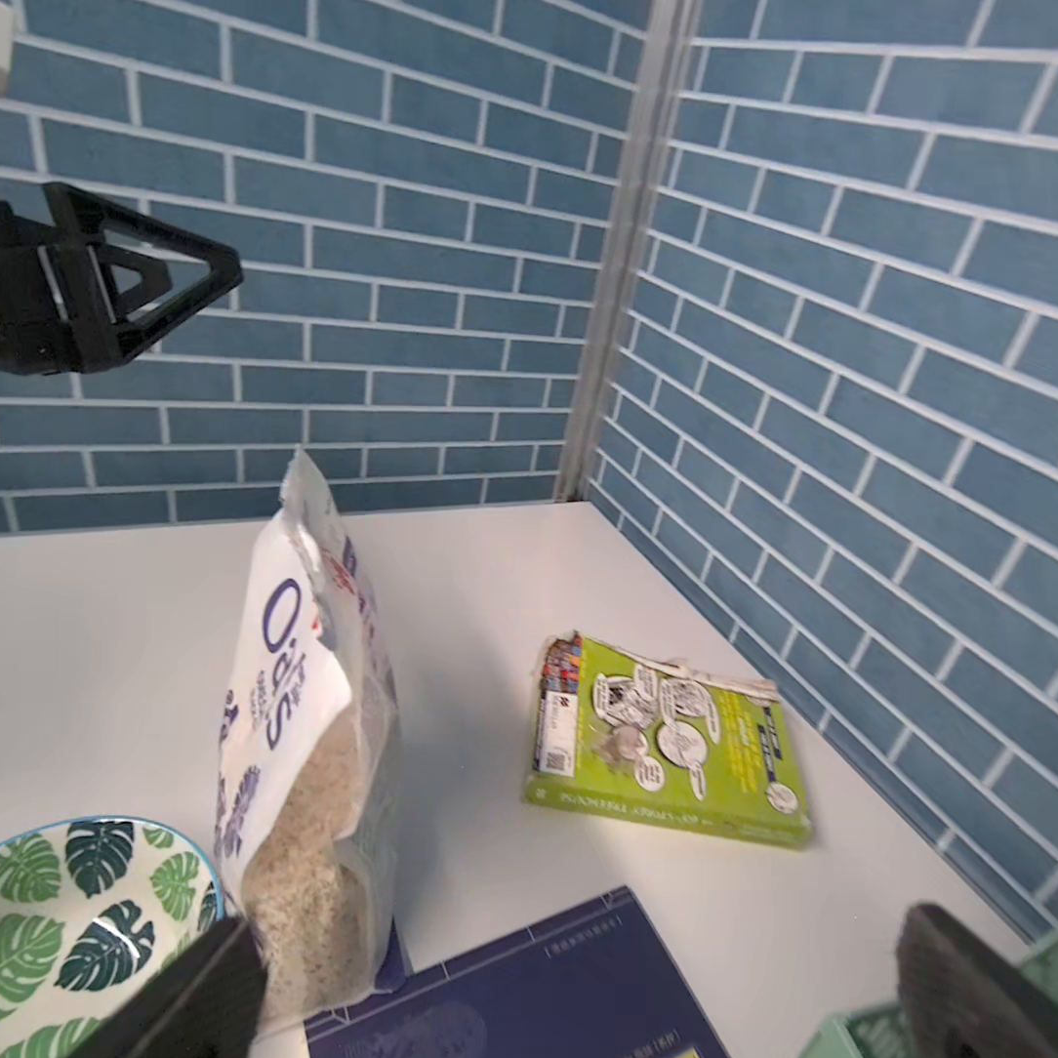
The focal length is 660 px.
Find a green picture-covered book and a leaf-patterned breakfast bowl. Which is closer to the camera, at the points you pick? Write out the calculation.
Green picture-covered book: at (660, 744), depth ≈ 48.3 cm
Leaf-patterned breakfast bowl: at (28, 943), depth ≈ 30.2 cm
Depths: 30.2 < 48.3
Closer to the camera: leaf-patterned breakfast bowl
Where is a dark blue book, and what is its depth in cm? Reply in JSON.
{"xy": [555, 1029], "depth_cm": 33.5}
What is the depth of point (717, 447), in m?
0.686
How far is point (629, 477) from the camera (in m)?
0.810
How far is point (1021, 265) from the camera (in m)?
0.446
